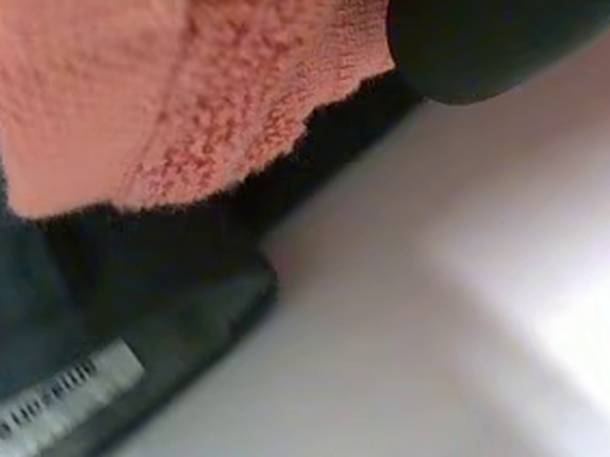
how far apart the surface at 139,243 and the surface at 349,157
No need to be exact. 0.06 metres
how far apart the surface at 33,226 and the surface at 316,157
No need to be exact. 0.08 metres
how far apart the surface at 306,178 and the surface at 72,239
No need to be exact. 0.06 metres
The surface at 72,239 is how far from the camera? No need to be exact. 0.22 metres
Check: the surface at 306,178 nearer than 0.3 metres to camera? yes
